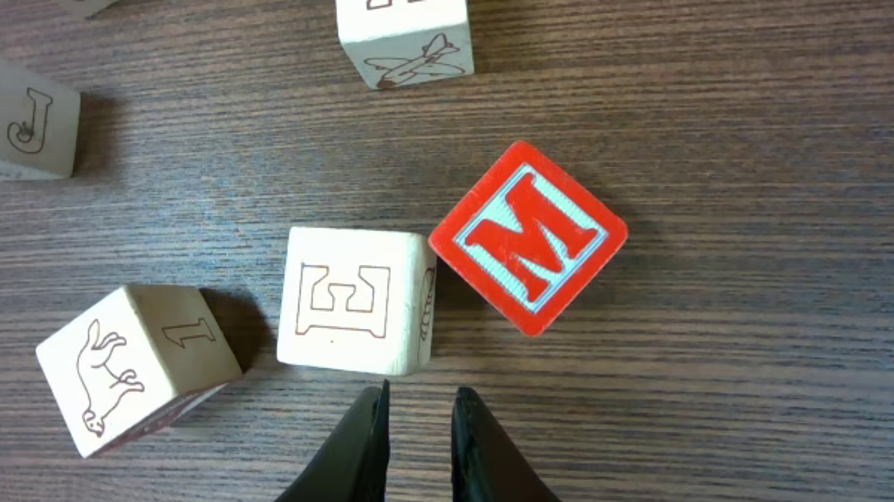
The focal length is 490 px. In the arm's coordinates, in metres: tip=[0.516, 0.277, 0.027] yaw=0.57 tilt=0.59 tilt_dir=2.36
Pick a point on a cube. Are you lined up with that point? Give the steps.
Cube: pixel (137, 359)
Spot straight below the gripper: (439, 382)
Error right in the picture ≈ -0.066 m
Error up in the picture ≈ 0.008 m
Picture right, in the arm's axes = (cos(yaw), sin(yaw)) = (cos(0.57), sin(0.57)) = (0.842, 0.540)
Picture up, in the arm's axes = (-sin(yaw), cos(yaw)) = (-0.540, 0.842)
Move = error right × picture right + error up × picture up = -0.066 × (0.842, 0.540) + 0.008 × (-0.540, 0.842) = (-0.060, -0.029) m
Goal = tip + move = (0.516, 0.277) + (-0.060, -0.029) = (0.456, 0.248) m
Length of the move = √((-0.060)² + (-0.029)²) = 0.067 m
Lined up (within 0.02 m)? 0.067 ≥ 0.02, so no
